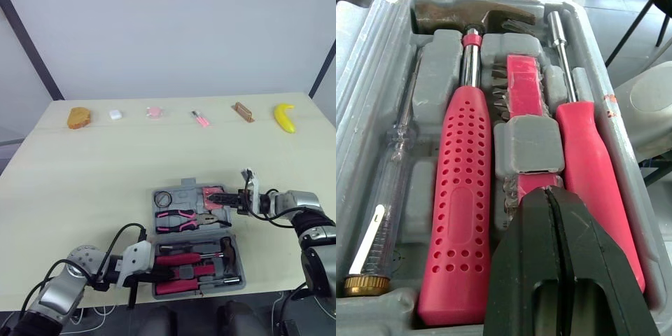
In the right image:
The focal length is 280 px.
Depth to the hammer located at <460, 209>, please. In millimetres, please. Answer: 99 millimetres
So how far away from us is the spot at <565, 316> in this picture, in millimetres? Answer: 61 millimetres
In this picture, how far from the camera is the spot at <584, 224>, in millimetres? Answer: 68 millimetres
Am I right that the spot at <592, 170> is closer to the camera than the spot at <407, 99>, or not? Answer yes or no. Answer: Yes
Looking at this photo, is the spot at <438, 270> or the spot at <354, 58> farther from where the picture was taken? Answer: The spot at <354, 58>
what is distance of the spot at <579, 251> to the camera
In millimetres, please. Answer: 61 millimetres
